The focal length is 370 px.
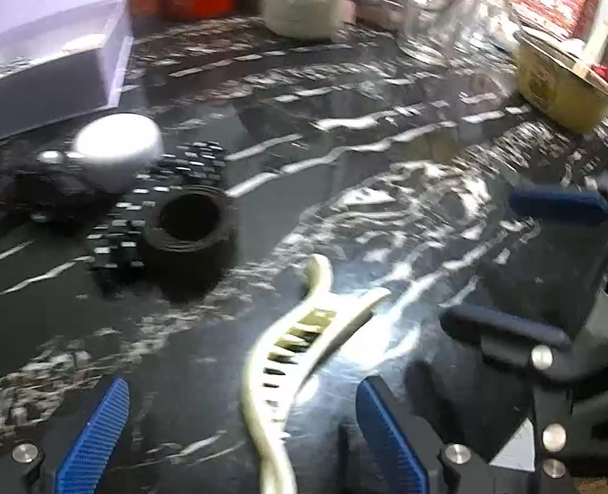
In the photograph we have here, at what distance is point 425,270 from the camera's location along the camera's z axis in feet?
0.600

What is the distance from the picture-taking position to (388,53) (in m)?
0.397

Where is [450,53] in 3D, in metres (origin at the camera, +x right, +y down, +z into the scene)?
(0.196, -0.248, 0.398)

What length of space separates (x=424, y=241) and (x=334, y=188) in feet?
0.198

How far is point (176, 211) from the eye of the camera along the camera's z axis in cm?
16.2

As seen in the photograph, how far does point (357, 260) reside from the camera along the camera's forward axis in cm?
18.1

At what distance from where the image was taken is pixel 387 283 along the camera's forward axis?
17.4cm

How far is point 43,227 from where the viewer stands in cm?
17.2

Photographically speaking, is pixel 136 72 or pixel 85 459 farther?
pixel 136 72

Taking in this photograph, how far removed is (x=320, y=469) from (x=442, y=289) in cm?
10.6

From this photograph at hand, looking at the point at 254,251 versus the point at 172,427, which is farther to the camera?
the point at 254,251

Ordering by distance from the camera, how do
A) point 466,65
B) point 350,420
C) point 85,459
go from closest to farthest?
point 85,459 < point 350,420 < point 466,65

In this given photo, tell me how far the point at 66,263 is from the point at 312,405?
0.139 meters

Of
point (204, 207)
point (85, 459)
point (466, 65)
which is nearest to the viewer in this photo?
point (85, 459)

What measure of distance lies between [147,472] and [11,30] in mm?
531

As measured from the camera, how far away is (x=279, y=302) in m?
0.160

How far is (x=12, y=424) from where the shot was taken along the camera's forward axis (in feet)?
0.336

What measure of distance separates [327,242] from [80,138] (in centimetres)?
14.9

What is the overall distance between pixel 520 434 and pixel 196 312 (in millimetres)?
161

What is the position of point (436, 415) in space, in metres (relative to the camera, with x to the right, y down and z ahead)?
(0.058, 0.068, 0.134)

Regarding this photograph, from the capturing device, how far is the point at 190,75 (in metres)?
0.304

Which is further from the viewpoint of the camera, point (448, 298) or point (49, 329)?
point (448, 298)

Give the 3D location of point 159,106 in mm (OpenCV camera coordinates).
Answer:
(-111, -116, 263)
